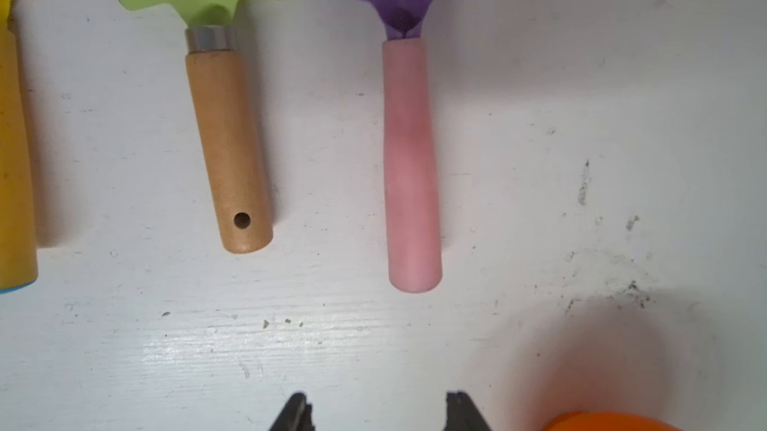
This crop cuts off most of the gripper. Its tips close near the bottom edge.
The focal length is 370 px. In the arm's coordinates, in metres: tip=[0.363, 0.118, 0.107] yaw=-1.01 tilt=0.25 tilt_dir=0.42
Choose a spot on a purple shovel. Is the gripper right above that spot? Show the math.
Purple shovel: at (410, 157)
Going straight down, the gripper lands at: (368, 264)
Offset right in the picture ≈ 0.017 m
Offset up in the picture ≈ 0.053 m
Picture right, in the arm's axes = (cos(yaw), sin(yaw)) = (cos(-1.01), sin(-1.01)) = (0.532, -0.847)
Picture up, in the arm's axes = (-sin(yaw), cos(yaw)) = (0.847, 0.532)
Move = offset right × picture right + offset up × picture up = 0.017 × (0.532, -0.847) + 0.053 × (0.847, 0.532) = (0.054, 0.014) m
Target = tip + move = (0.363, 0.118) + (0.054, 0.014) = (0.417, 0.132) m
Distance to move = √(0.054² + 0.014²) = 0.056 m
Lined up (within 0.02 m)? 0.056 ≥ 0.02, so no
